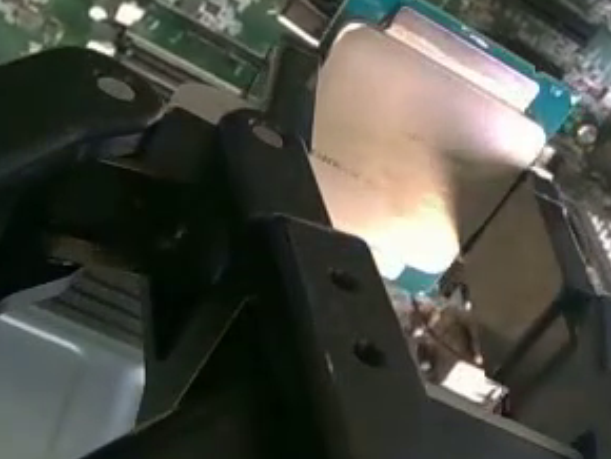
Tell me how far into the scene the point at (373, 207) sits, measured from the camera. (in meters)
0.146 m
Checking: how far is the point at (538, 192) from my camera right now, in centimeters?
14.4 cm
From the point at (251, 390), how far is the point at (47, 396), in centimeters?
32.8 cm
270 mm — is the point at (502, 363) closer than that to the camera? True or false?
True
